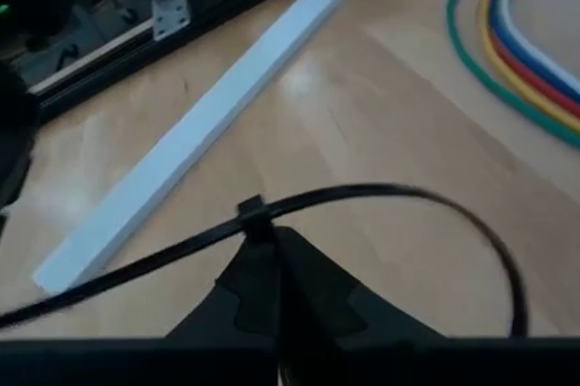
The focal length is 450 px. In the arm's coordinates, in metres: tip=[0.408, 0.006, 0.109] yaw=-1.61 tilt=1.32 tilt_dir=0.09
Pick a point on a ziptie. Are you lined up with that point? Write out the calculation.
Ziptie: at (417, 194)
Where the gripper would land, going straight down: (282, 246)
Gap right in the picture ≈ 0.044 m
Gap up in the picture ≈ 0.108 m
Picture right, in the arm's axes = (cos(yaw), sin(yaw)) = (cos(-1.61), sin(-1.61)) = (-0.039, -0.999)
Picture up, in the arm's axes = (-sin(yaw), cos(yaw)) = (0.999, -0.039)
Move = gap right × picture right + gap up × picture up = 0.044 × (-0.039, -0.999) + 0.108 × (0.999, -0.039) = (0.106, -0.048) m
New position = tip + move = (0.408, 0.006) + (0.106, -0.048) = (0.514, -0.042) m
Distance to move = √(0.106² + (-0.048)²) = 0.116 m
Lined up (within 0.02 m)? 0.116 ≥ 0.02, so no
